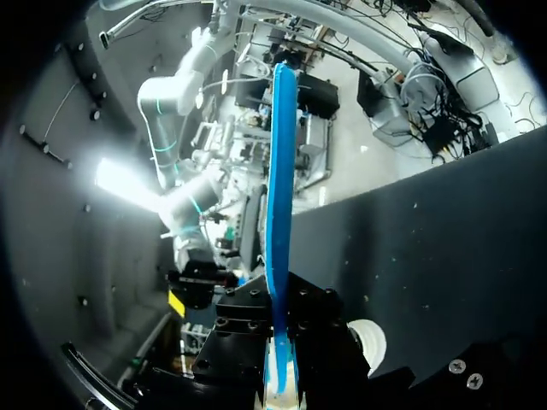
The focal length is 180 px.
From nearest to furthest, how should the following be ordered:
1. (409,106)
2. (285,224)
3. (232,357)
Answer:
(232,357) < (285,224) < (409,106)

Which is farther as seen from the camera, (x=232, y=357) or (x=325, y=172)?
(x=325, y=172)

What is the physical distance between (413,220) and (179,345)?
6.005m

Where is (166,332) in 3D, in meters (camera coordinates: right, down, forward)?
(-3.265, 3.560, 3.568)

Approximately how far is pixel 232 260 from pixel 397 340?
5.227m

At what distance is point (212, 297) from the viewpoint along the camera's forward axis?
31.2 cm

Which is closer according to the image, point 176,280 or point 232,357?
point 232,357

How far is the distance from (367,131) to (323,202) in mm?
852

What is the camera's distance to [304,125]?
1.915 metres

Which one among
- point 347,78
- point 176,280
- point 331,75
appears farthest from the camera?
point 331,75

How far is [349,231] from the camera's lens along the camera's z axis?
279 millimetres

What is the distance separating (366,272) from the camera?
8.72 inches

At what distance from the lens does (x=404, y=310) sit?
14.0cm

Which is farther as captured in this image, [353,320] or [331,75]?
[331,75]

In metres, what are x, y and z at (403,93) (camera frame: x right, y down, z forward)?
(0.555, -0.518, 0.529)

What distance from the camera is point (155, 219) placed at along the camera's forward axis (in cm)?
378.5

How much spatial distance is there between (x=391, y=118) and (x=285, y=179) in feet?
3.005

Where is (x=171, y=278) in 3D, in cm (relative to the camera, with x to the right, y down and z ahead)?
(-18.3, 11.7, 25.3)

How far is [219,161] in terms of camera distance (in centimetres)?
181.7

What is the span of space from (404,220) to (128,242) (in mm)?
4064

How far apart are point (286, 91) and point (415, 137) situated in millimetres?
957

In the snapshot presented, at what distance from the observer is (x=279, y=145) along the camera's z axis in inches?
2.93

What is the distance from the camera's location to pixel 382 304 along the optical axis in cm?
17.5
